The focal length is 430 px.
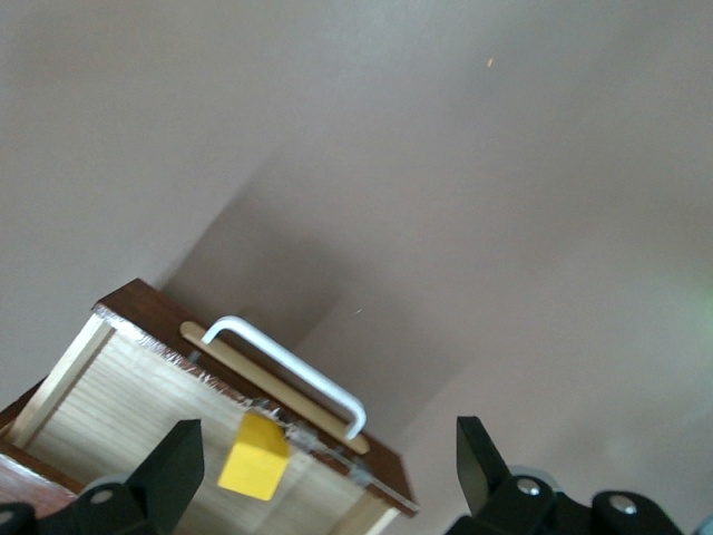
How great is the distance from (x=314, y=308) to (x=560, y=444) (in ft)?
1.310

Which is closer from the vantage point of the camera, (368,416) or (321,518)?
(321,518)

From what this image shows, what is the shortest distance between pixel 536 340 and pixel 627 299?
12.7cm

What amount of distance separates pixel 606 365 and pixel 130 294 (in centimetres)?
57.3

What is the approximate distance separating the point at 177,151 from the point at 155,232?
96 mm

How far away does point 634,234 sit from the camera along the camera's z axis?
20.62 inches

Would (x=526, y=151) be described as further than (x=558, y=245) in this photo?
No

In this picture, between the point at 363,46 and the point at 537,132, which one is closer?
the point at 363,46

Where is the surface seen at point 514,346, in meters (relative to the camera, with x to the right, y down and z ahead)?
(0.200, 0.099, 0.556)

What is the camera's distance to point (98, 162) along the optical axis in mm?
465

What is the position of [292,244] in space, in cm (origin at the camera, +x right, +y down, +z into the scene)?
(-7.8, -2.9, 50.3)

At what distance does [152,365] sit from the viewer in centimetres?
40.2

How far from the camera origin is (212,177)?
0.477 m

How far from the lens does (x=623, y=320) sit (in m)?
0.555

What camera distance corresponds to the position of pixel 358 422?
0.400 m

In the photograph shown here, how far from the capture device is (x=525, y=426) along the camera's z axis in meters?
0.591

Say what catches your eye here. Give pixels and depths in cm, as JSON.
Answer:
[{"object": "yellow block", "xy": [254, 457], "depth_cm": 37.4}, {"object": "drawer", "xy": [123, 390], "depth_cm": 40.5}, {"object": "handle", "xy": [294, 362], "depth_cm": 38.3}]

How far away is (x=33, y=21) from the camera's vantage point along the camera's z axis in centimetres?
42.6
